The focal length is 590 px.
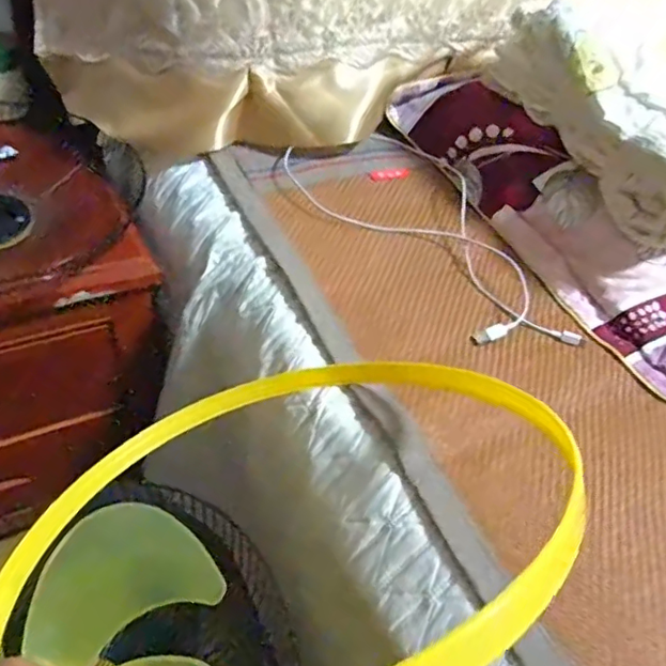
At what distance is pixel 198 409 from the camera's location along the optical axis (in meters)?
0.50

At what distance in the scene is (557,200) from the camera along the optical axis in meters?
0.62

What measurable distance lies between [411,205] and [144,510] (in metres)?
0.44

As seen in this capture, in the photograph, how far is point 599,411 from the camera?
0.52 metres

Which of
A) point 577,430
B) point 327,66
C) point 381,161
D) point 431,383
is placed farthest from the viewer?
point 381,161

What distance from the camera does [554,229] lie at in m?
0.62

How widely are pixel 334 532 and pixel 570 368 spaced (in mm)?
262

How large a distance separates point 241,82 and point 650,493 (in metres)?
0.56

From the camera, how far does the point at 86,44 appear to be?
67.3cm

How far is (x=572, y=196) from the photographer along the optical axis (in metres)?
0.63

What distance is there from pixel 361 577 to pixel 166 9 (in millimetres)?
583

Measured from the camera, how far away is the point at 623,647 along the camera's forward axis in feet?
1.25

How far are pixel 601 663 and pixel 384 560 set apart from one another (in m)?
0.15

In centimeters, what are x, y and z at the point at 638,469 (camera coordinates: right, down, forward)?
(24.4, 10.9, 47.8)

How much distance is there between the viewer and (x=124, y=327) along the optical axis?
0.72 meters

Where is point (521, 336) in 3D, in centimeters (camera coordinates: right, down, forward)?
(17.8, 0.3, 56.4)

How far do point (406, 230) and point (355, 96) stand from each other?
16.9 centimetres

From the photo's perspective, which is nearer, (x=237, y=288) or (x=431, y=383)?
(x=431, y=383)

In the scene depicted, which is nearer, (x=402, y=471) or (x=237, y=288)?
(x=402, y=471)

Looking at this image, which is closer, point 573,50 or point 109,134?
point 573,50

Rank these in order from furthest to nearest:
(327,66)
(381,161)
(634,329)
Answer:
(381,161), (327,66), (634,329)

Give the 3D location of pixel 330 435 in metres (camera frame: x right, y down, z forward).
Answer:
(-0.002, 0.085, 0.494)

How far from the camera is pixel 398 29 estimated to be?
669 mm
